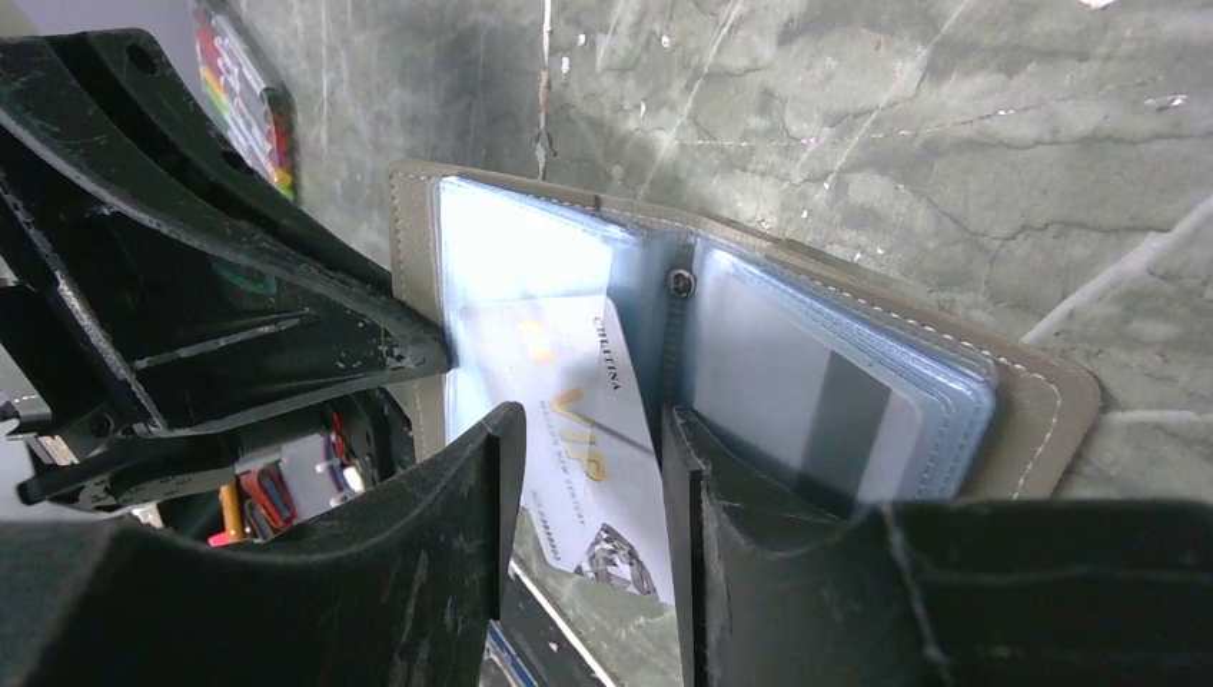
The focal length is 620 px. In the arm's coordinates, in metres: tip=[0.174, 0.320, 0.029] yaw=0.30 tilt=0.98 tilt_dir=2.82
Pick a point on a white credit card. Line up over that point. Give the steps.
White credit card: at (549, 358)
Where the gripper would land: (593, 418)
Gap right in the picture ≈ -0.013 m
Gap up in the picture ≈ 0.012 m
Picture right, in the arm's axes = (cos(yaw), sin(yaw)) = (cos(0.30), sin(0.30)) = (0.955, 0.296)
Picture up, in the arm's axes = (-sin(yaw), cos(yaw)) = (-0.296, 0.955)
Move = gap right * picture right + gap up * picture up = -0.013 * (0.955, 0.296) + 0.012 * (-0.296, 0.955) = (-0.016, 0.008) m
Target = tip + move = (0.174, 0.320) + (-0.016, 0.008) = (0.158, 0.328) m
Length of the move = sqrt((-0.016)^2 + 0.008^2) = 0.018 m
Lined up before moving (within 0.02 m)? 0.018 < 0.02, so yes
